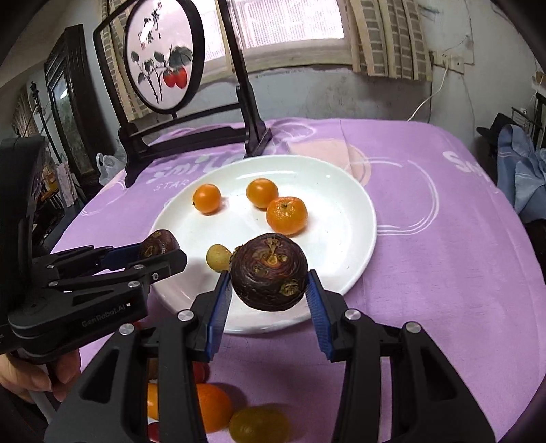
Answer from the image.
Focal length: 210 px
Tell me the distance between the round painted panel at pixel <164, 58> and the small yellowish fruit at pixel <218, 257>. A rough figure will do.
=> approximately 15 inches
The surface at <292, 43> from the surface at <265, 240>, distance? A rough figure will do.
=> approximately 39 inches
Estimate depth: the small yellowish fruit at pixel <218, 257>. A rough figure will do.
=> approximately 7 inches
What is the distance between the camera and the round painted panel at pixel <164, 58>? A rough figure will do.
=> approximately 10 inches
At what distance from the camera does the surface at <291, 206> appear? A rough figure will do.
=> approximately 8 inches
